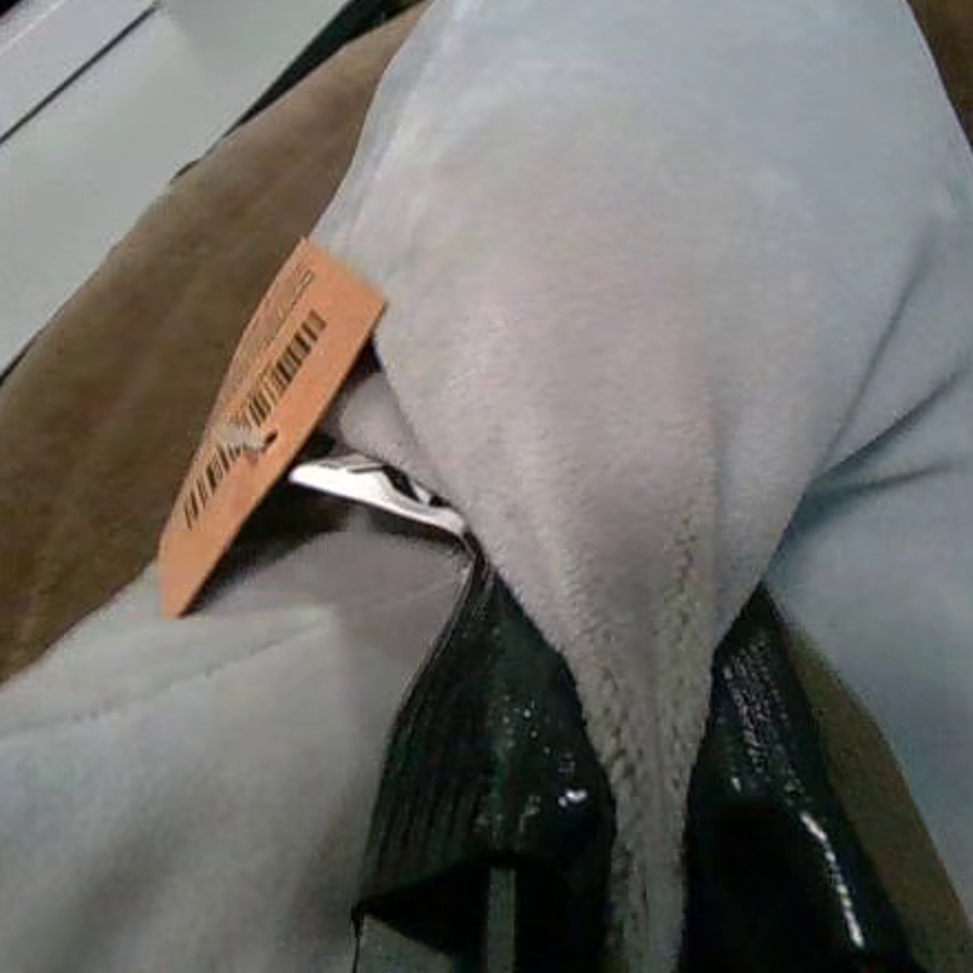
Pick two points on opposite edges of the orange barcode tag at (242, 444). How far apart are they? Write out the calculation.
Physical size ≈ 5.1 cm
Edge pixels: (161, 580), (347, 269)
Size in the image = √((347 − 161)² + (580 − 269)²) = 362 px
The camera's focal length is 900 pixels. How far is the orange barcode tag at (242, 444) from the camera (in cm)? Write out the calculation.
Distance = focal length × physical size ÷ size in the image = 900 × 5.1 ÷ 362 = 12.7 cm
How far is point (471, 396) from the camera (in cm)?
8.0
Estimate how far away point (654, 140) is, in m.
0.10
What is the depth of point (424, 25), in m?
0.15
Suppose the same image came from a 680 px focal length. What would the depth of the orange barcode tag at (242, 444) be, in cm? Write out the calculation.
Distance = focal length × physical size ÷ size in the image = 680 × 5.1 ÷ 362 = 9.6 cm
